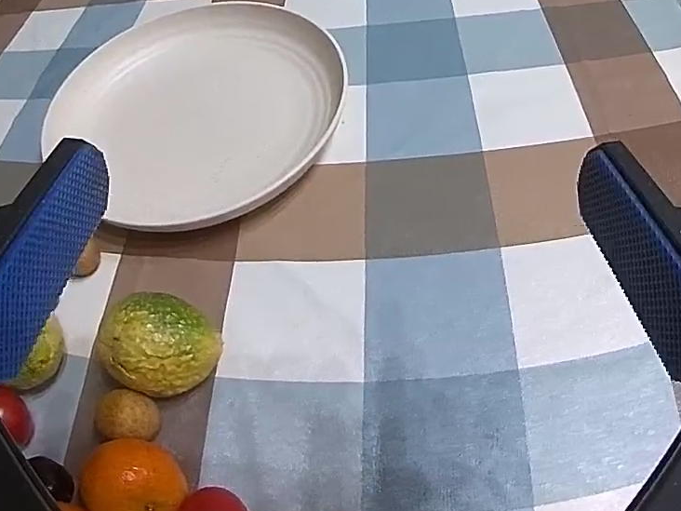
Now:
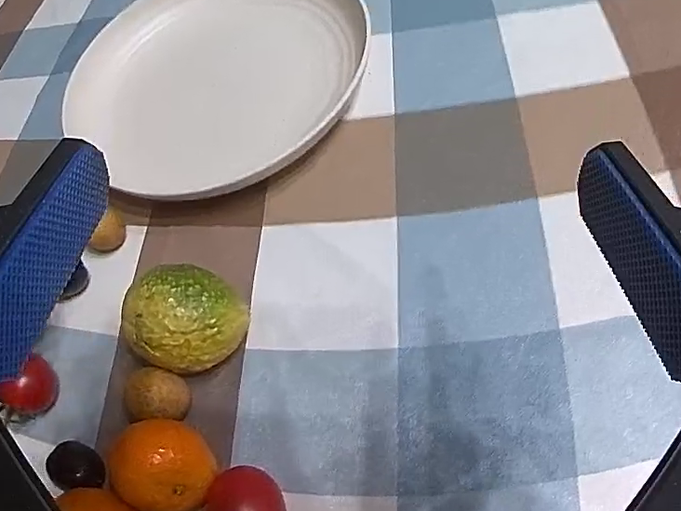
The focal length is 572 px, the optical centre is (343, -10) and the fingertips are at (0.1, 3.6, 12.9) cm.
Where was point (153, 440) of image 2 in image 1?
[125, 459]
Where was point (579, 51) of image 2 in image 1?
[545, 110]
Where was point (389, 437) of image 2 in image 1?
[353, 465]
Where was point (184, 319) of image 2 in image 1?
[161, 344]
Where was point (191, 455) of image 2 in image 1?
[163, 474]
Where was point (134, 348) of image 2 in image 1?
[109, 370]
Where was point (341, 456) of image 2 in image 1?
[307, 481]
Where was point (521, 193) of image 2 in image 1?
[484, 242]
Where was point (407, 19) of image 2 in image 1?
[382, 71]
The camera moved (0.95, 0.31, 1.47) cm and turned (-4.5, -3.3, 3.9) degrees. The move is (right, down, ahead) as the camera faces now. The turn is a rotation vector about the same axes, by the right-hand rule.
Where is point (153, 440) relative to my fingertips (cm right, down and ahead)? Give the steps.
In image 1: (125, 459)
Lens distortion: large, but it mostly cancels out here
Corrected for the turn = (125, 459) rotated by (4.5, 3.3, -3.9) degrees = (202, 392)
Disparity in x = 202 - 153 = 49 px
Pixels from centre = 202 - 343 = -141 px
Depth = (focal length × move right - pixels from centre × move ahead) / disparity = (572 × 0.95 - (-141) × 1.47) / 49 = (543.4 - (-207.27)) / 49 = 750.67 / 49 = 15.3 cm
Right of the camera ≈ -7.0 cm
Down from the camera ≈ 16.6 cm
From the fingertips = (right, down, depth) - fingertips = (-7.0, 16.6, 15.3) - (0.1, 3.6, 12.9) = (-7.1, 13.0, 2.4) cm
If I closed now, would that point be between the fingertips? no
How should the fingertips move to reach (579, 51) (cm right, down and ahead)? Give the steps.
In image 1: (545, 110)
Lens distortion: too large to triangulate
Depth ≈ 31.7 cm
Right of the camera ≈ 14.0 cm
Down from the camera ≈ 3.6 cm
From the fingertips = (right, down, depth) - fingertips = (14.0, 3.6, 31.7) - (0.1, 3.6, 12.9) = (13.9, 0.0, 18.8) cm
If I closed now, would that point be between the fingertips? no
